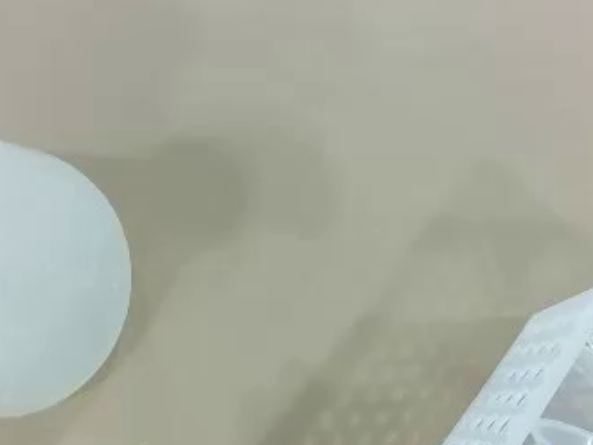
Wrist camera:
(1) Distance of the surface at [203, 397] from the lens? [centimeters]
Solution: 25.3 centimeters
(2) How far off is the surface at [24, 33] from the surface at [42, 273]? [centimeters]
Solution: 15.0 centimeters
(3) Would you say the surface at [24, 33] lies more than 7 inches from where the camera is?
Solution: yep
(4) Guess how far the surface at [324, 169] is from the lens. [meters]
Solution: 0.280 meters
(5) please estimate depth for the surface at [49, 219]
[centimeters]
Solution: 18.7 centimeters
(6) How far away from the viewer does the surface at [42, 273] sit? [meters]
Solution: 0.181 meters
